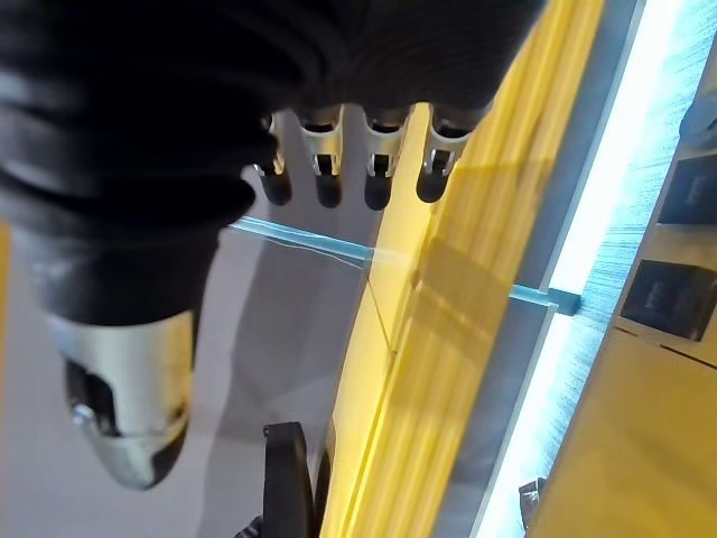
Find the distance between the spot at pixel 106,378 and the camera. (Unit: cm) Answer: Around 6 centimeters.
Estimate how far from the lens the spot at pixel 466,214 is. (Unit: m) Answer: About 0.18 meters from the camera.
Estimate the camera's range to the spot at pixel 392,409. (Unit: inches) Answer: The spot at pixel 392,409 sits about 8 inches away.
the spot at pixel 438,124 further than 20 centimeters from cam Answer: No
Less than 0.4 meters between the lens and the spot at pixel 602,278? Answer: No
